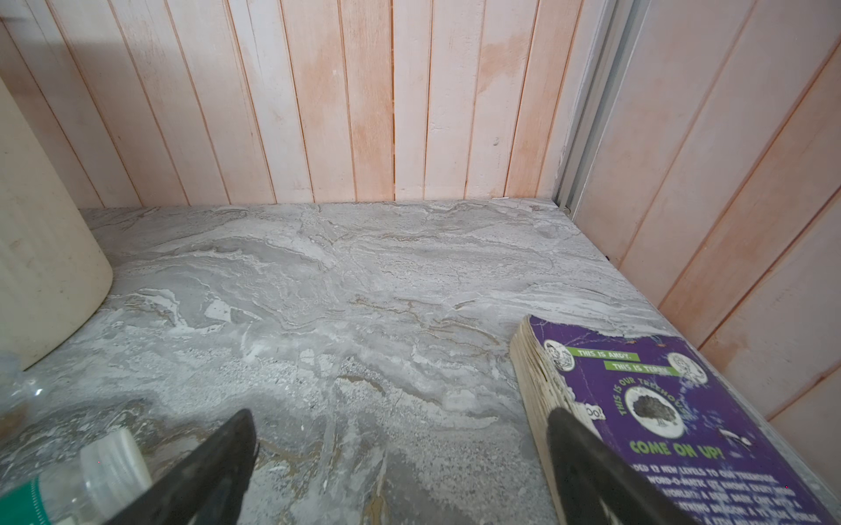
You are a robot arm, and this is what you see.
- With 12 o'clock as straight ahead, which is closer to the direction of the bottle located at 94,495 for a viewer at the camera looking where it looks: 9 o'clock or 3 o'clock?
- 9 o'clock
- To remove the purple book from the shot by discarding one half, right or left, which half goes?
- right
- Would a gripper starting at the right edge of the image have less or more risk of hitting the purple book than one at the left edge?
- more
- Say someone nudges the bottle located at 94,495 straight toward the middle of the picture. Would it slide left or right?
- right
